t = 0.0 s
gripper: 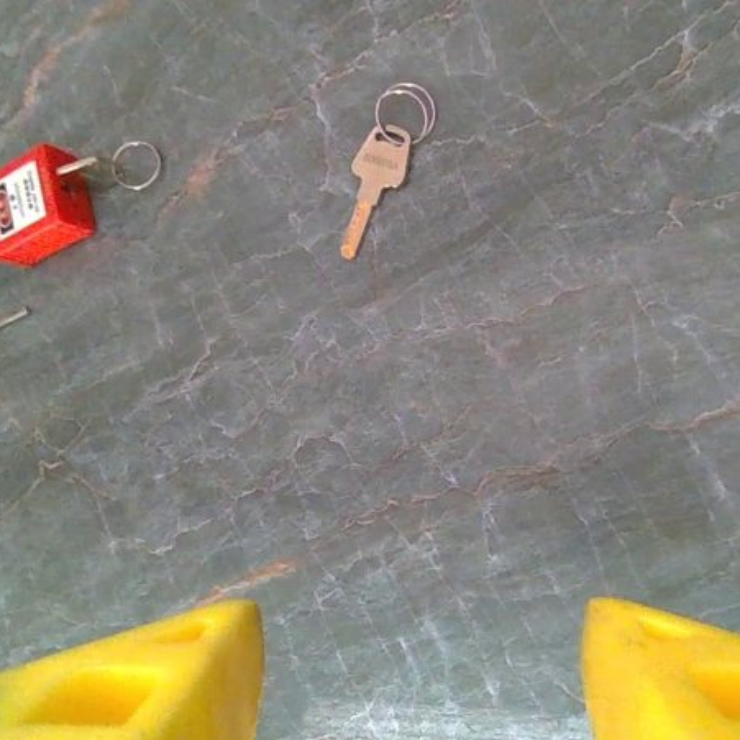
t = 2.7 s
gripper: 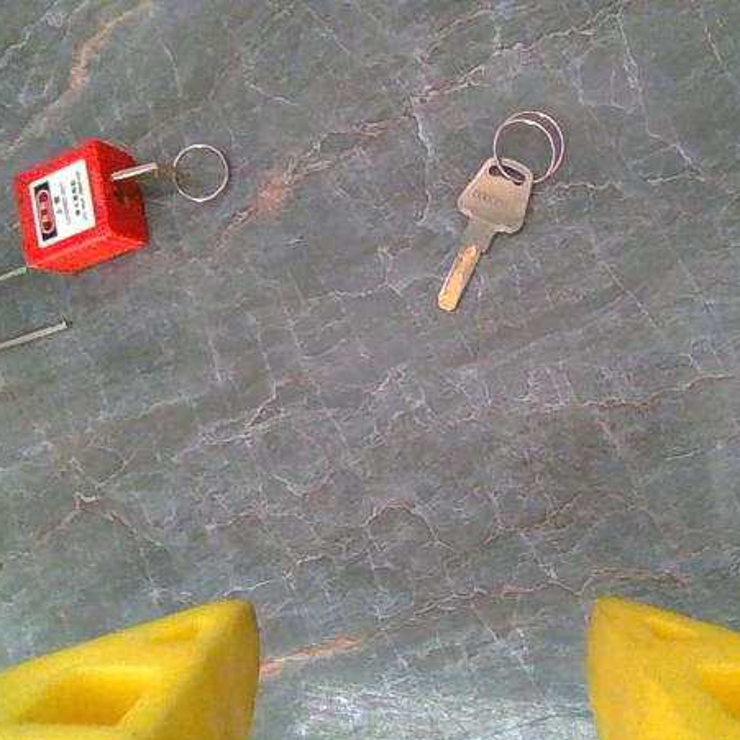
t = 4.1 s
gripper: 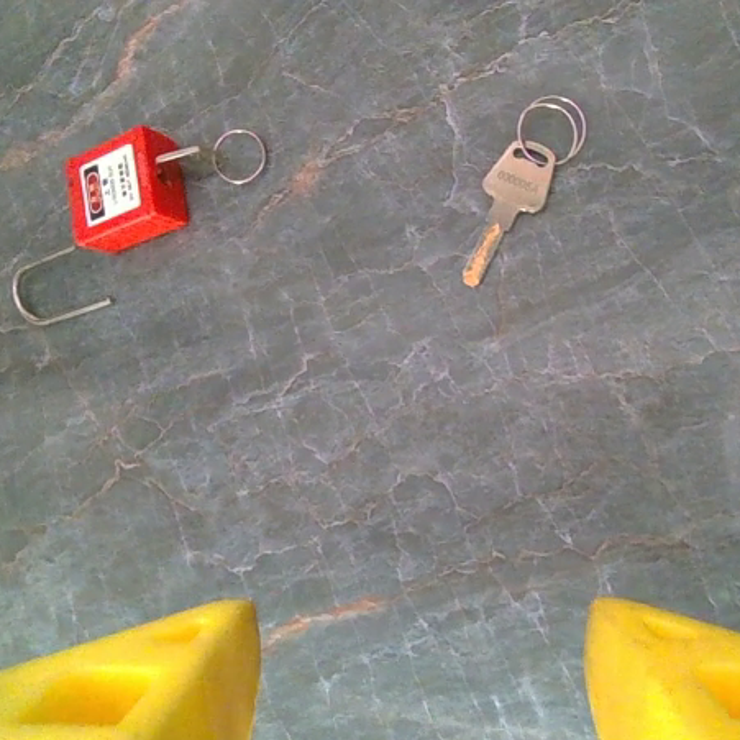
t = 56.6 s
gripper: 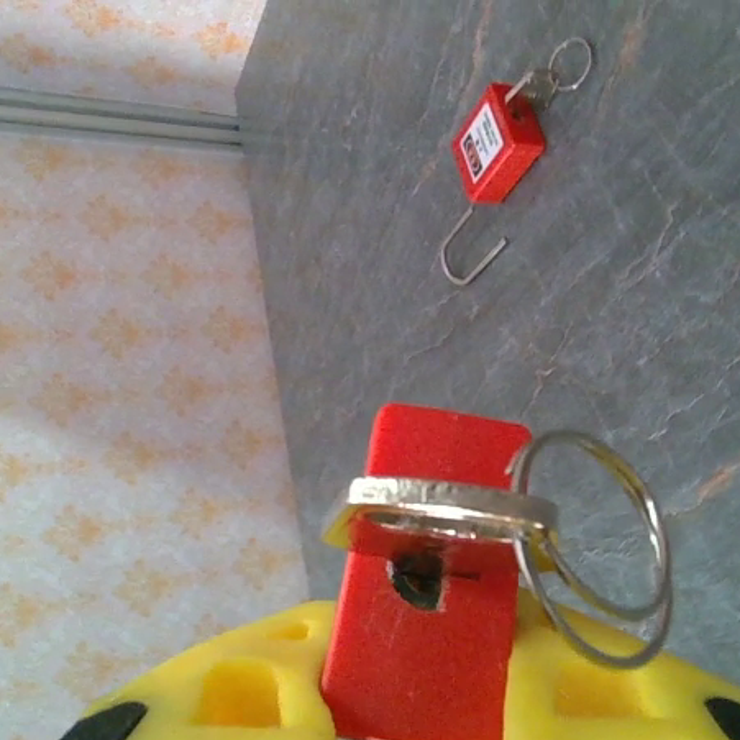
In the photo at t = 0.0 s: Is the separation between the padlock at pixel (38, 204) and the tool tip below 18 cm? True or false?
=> False.
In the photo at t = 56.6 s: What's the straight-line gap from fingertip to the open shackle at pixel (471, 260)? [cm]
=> 30.1 cm.
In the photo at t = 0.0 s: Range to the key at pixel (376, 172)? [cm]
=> 24.5 cm.
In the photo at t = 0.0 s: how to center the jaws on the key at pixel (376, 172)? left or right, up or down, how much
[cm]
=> Left: 1.7 cm, then up: 3.9 cm.
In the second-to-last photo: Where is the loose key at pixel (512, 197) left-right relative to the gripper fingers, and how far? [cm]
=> Right: 3.2 cm.
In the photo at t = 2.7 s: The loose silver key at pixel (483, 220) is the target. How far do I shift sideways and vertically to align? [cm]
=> Right: 2.0 cm, then up: 3.0 cm.
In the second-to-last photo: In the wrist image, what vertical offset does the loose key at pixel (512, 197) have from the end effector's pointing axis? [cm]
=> Up: 3.5 cm.
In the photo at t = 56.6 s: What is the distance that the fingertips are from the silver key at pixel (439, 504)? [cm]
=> 3.9 cm.
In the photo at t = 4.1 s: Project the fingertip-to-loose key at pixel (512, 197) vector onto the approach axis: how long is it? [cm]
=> 15.9 cm.
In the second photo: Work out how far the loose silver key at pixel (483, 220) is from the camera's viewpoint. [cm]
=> 21.2 cm.
